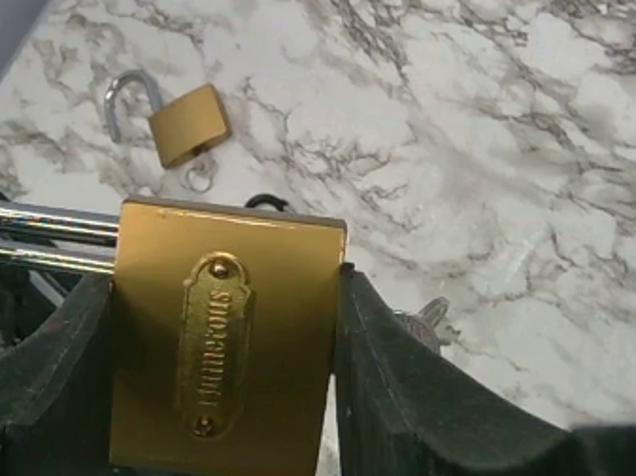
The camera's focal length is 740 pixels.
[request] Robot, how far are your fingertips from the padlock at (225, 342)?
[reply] around 11 mm
